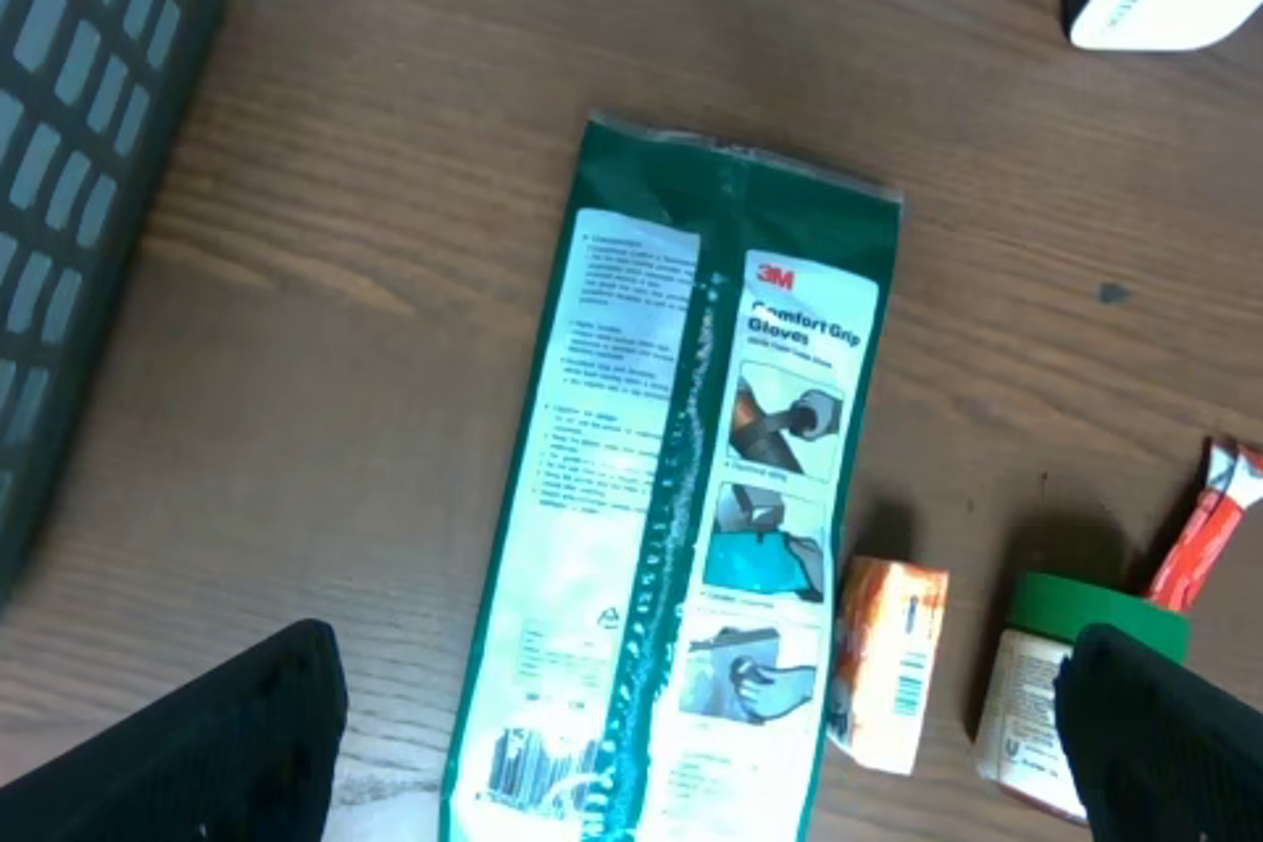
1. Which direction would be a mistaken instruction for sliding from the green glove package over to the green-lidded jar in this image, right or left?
left
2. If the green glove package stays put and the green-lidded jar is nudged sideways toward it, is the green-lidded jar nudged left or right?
left
